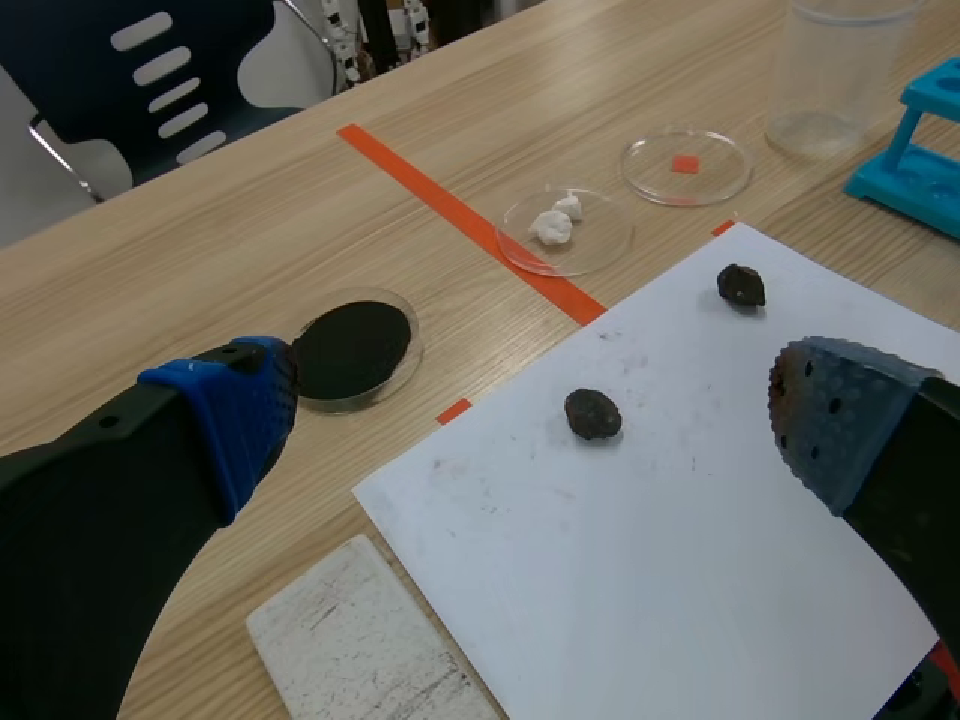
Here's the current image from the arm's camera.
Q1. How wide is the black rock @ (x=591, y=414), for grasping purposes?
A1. 2.7 cm

